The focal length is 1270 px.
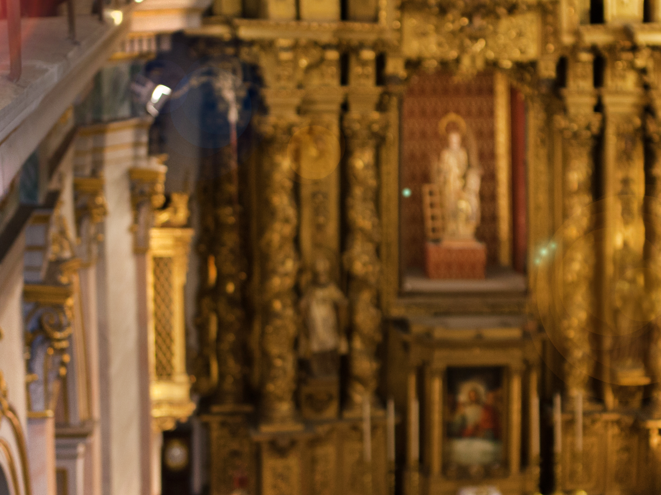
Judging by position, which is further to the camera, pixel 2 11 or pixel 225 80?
pixel 225 80

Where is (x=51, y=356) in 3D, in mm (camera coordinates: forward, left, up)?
(6601, 1413, -553)

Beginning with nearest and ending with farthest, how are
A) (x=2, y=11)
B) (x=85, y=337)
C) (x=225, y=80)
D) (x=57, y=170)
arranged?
(x=2, y=11), (x=57, y=170), (x=85, y=337), (x=225, y=80)

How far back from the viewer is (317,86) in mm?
13189

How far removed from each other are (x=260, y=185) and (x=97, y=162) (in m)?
3.65

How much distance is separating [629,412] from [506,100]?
150 inches

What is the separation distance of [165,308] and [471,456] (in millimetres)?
3763

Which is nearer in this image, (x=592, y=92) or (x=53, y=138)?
(x=53, y=138)

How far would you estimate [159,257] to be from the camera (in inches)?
484

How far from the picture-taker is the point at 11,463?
18.8ft

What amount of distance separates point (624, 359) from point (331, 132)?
4053 millimetres

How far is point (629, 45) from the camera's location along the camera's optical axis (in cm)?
1322

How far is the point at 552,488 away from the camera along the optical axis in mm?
14026

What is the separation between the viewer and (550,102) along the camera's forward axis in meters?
14.0

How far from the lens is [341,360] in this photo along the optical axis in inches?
545

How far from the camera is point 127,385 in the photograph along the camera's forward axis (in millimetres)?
11027

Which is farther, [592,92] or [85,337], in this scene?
[592,92]

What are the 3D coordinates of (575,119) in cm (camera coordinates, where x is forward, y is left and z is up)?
(1352, -263, 137)

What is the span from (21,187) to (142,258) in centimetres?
485

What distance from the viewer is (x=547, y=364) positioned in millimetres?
14245

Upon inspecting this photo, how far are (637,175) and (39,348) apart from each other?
865 cm

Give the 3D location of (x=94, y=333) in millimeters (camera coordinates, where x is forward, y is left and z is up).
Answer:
(9659, 1753, -642)

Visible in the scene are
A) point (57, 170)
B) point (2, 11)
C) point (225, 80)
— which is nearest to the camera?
point (2, 11)
